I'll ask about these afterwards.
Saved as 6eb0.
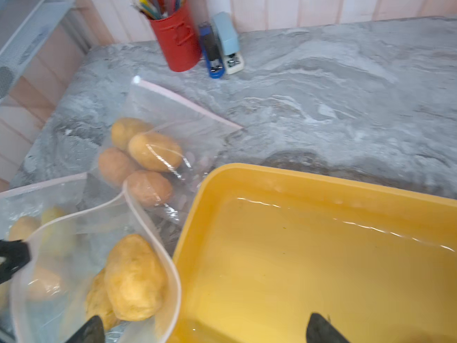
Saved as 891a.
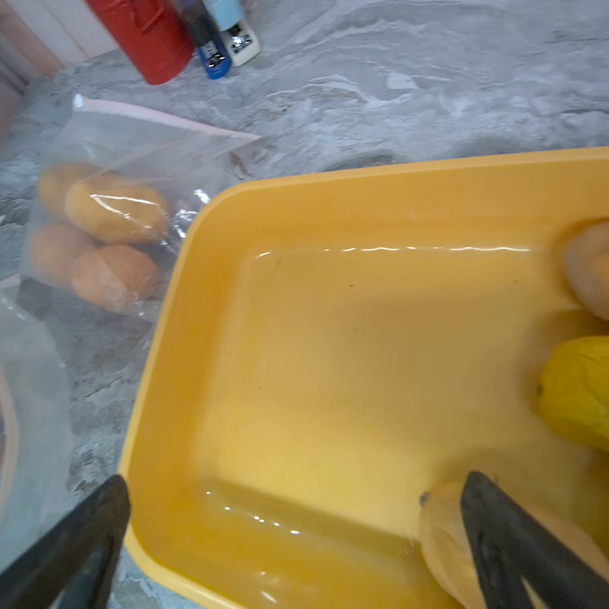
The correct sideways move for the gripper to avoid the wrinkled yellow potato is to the left.
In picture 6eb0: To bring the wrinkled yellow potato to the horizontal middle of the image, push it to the right.
